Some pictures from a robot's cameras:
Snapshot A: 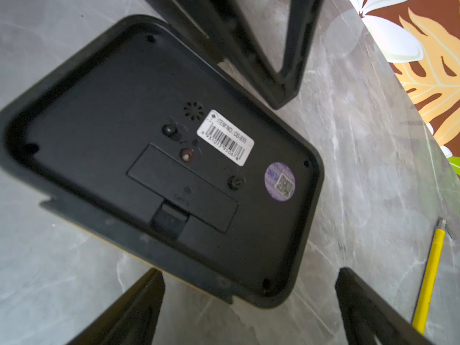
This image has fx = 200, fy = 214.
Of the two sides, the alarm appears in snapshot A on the left.
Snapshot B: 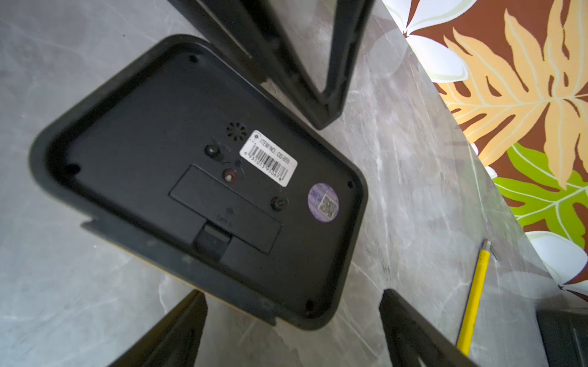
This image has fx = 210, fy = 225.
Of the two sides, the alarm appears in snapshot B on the left.
